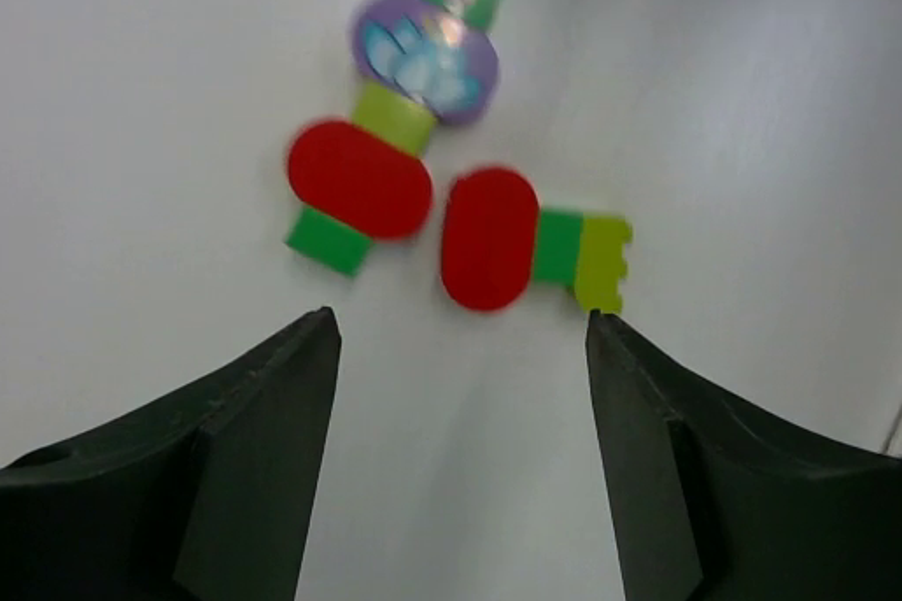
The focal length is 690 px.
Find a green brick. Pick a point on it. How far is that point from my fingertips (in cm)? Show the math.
Where the fingertips would meet: at (460, 330), depth ≈ 14.9 cm
Green brick: at (323, 239), depth ≈ 28.4 cm
Forward = object depth - fingertip depth = 28.4 - 14.9 = 13.5 cm
Right of the fingertips ≈ -6.3 cm
Down from the fingertips ≈ -2.1 cm
Total distance = √(forward² + right² + down²) = √(13.5² + (-6.3)² + (-2.1)²) = 15.0 cm
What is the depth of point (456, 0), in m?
0.277
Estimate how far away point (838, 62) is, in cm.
32.4
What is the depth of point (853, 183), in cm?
33.1
